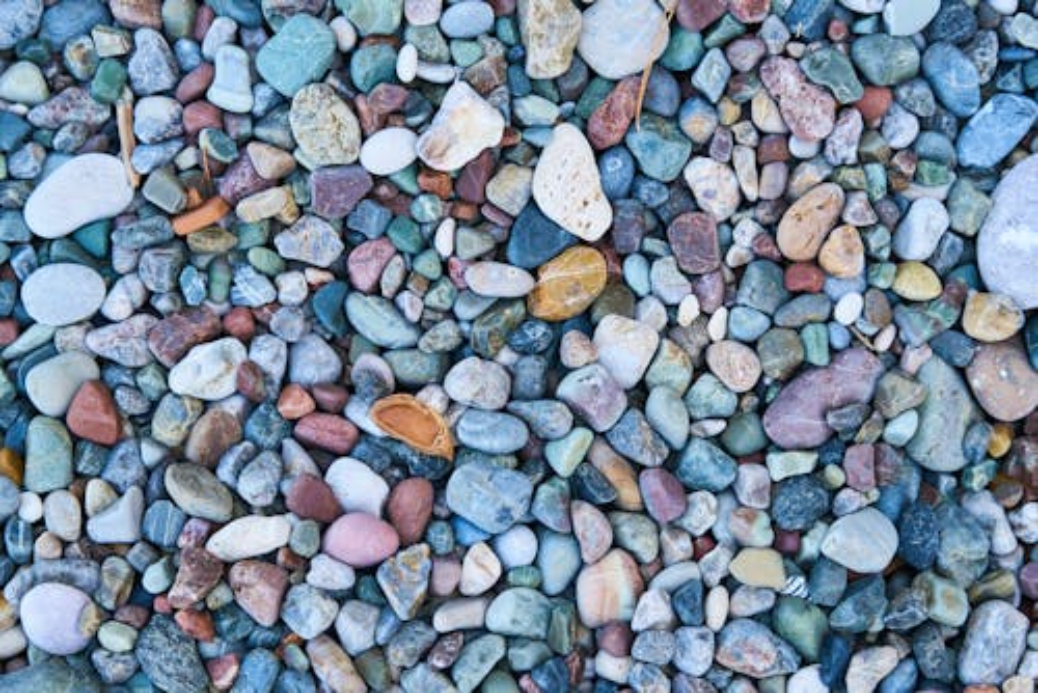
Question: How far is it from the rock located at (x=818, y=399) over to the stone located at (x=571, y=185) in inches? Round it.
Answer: 6 in.

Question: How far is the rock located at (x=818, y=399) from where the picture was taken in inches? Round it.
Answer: 30 in.

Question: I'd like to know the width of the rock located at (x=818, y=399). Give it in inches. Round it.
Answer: 1 in.

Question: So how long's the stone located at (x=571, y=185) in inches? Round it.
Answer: 2 in.

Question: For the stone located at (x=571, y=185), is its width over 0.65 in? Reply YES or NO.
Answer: YES.

